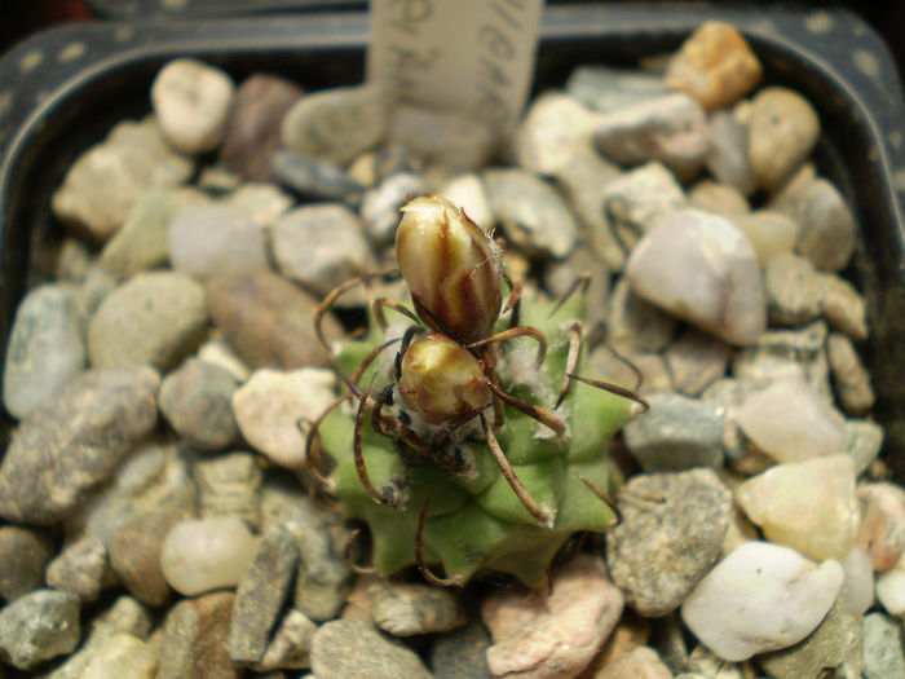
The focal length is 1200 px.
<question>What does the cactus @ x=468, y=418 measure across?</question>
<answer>23 millimeters</answer>
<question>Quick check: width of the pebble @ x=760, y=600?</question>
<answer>8 millimeters</answer>
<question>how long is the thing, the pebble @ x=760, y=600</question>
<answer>12 millimeters</answer>
